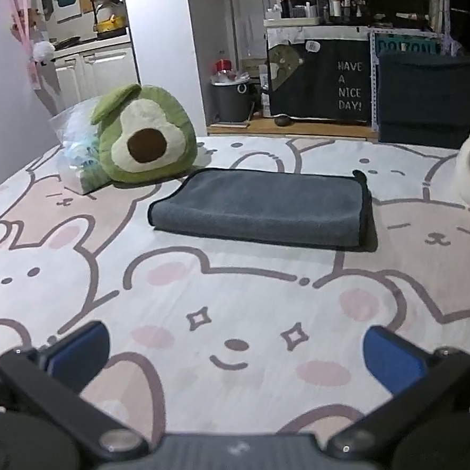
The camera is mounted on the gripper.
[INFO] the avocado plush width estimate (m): 0.171
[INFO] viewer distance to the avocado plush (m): 0.672
